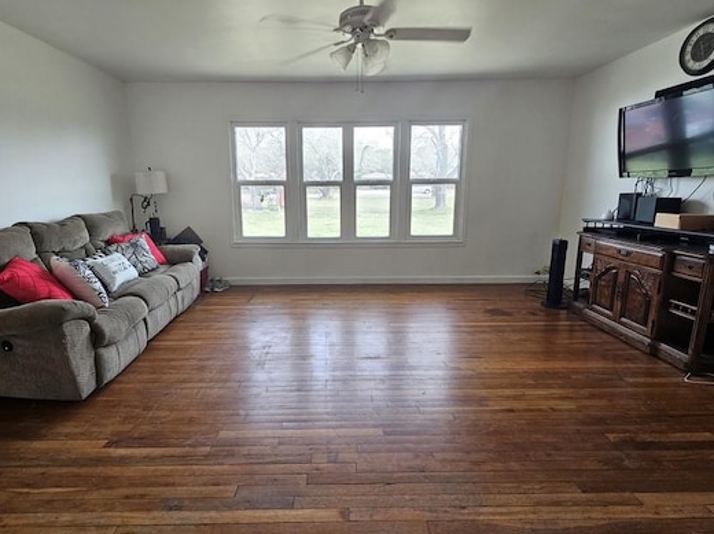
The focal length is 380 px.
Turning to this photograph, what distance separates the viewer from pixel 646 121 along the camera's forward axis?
347 cm

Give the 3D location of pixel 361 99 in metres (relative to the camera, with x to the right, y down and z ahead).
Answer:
(0.04, -2.12, 4.70)

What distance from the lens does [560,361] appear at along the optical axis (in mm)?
3005

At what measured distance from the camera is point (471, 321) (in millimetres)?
3787

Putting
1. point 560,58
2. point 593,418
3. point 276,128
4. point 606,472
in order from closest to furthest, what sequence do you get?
1. point 606,472
2. point 593,418
3. point 560,58
4. point 276,128

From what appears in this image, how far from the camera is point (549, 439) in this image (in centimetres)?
211

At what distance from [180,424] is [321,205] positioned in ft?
11.1

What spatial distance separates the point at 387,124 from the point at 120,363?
393 centimetres

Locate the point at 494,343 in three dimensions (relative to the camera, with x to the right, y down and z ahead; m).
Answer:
(1.16, 0.64, 3.29)

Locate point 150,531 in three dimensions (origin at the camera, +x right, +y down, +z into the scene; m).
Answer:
(-0.83, 1.06, 1.49)

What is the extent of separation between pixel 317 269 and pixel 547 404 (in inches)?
130

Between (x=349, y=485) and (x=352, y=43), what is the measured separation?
271cm

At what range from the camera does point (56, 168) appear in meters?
3.38

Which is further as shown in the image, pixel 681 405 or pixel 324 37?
pixel 324 37

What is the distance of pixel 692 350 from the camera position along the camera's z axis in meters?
2.82

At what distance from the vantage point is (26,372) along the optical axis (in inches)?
85.5

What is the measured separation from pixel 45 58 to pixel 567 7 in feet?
14.2

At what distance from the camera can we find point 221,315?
389cm

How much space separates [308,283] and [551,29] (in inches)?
147

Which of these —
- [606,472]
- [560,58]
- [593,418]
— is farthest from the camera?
[560,58]

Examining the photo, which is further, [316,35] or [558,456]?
[316,35]

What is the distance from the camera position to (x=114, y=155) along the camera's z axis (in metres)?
4.29
